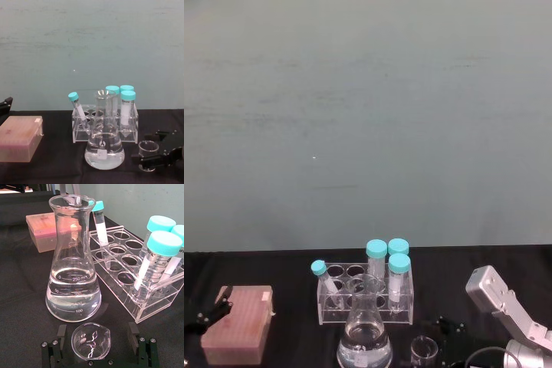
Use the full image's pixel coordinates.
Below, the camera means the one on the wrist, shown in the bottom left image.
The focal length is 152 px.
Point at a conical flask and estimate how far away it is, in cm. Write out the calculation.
Pixel: (72, 287)
Edge pixels: (73, 194), (73, 322)
Apparent size = 322 - 194 = 128 px
Physical size ~ 15.7 cm
Depth = focal length * physical size / apparent size = 152 * 15.7 / 128 = 18.6 cm
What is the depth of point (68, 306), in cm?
19.4
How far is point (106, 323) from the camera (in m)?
0.22
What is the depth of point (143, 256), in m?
0.23
